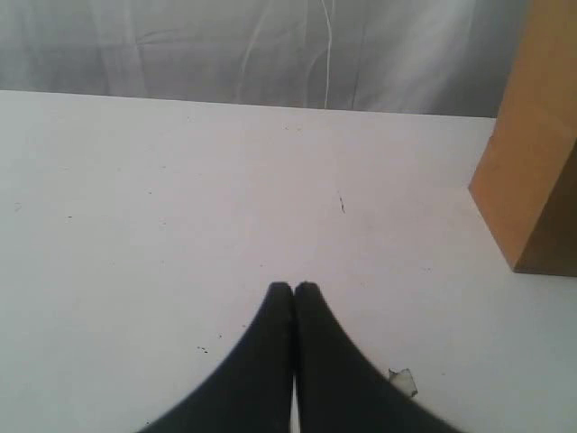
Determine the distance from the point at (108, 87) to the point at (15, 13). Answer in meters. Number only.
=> 0.18
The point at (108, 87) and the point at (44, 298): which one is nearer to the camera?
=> point at (44, 298)
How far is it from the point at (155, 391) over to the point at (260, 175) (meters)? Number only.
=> 0.29
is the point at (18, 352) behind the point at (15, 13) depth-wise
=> Nope
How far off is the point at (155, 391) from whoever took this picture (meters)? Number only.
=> 0.29
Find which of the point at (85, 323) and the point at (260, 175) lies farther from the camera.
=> point at (260, 175)
